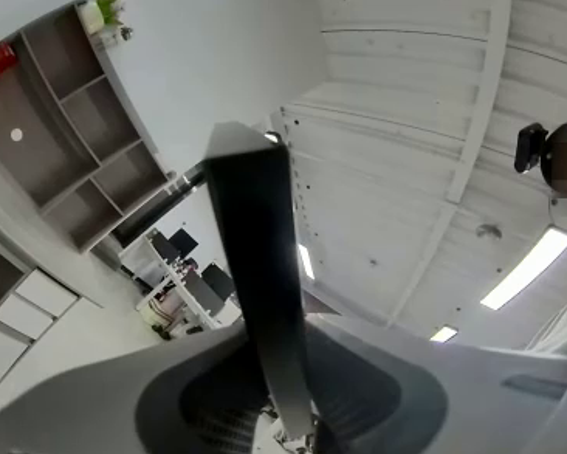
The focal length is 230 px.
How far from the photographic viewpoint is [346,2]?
1221 millimetres

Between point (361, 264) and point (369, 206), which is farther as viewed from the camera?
point (361, 264)

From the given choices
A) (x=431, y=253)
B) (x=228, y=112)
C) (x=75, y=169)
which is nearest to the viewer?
(x=75, y=169)

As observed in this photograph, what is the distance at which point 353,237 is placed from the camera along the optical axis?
10.988ft

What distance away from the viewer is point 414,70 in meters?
1.33

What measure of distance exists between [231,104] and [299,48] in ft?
2.41

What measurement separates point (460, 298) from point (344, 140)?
2521mm

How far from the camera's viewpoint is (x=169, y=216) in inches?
133.82

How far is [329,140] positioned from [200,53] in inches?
66.23

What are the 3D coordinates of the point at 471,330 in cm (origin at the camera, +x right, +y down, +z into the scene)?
(282.7, 161.7, 289.2)

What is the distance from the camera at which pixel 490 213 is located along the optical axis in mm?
1670

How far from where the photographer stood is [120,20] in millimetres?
594

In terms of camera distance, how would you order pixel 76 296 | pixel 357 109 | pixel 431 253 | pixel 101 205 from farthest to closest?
pixel 431 253 > pixel 357 109 > pixel 101 205 > pixel 76 296

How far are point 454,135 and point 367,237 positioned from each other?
6.085ft

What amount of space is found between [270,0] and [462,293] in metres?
3.59

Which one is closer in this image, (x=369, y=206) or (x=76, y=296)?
(x=76, y=296)

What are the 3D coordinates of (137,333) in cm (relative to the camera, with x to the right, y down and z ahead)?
(-178.1, 135.8, 249.1)

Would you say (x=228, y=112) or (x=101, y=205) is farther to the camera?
(x=228, y=112)

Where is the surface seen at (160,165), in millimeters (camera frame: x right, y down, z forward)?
(-599, -295, 1024)

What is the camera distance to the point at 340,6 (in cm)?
127.3

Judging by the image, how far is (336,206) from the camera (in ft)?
10.28

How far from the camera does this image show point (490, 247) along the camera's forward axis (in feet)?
6.11

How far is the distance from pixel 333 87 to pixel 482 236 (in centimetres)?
174.8
